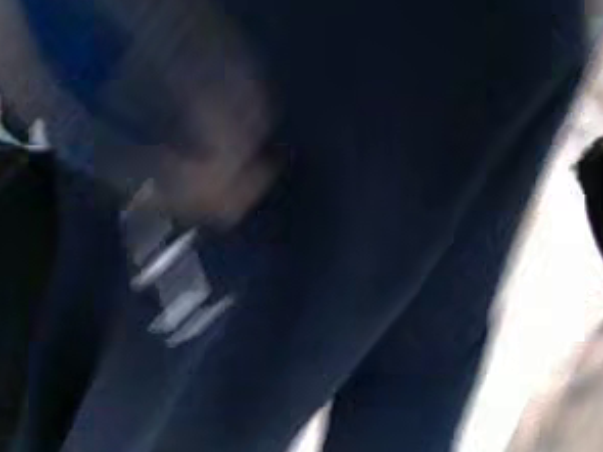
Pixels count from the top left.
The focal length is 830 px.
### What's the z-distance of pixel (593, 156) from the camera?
10 centimeters

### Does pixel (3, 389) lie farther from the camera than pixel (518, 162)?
No

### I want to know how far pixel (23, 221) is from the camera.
8 centimeters

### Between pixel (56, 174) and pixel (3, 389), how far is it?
3 centimeters

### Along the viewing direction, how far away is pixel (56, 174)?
9 centimeters

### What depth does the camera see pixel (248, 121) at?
9 centimeters

